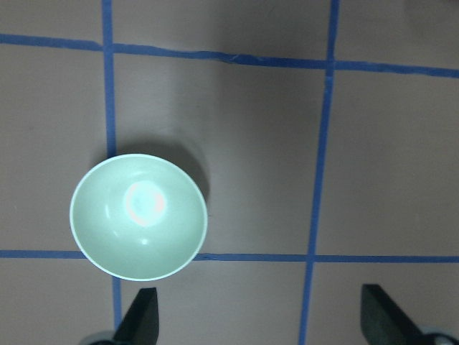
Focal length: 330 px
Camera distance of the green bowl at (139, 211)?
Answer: approx. 35.9 cm
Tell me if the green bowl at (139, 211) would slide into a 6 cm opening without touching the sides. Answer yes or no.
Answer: no
